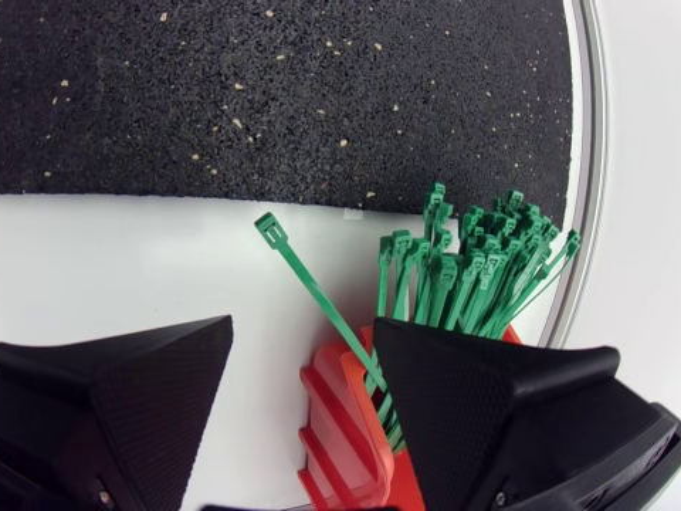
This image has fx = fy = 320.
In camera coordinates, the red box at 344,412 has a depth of 0.18m.
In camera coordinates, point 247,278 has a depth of 0.19m.
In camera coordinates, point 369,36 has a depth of 0.17m.
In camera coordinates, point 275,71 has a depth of 0.16m.
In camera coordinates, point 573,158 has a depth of 0.36m.
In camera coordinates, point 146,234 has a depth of 0.16m.
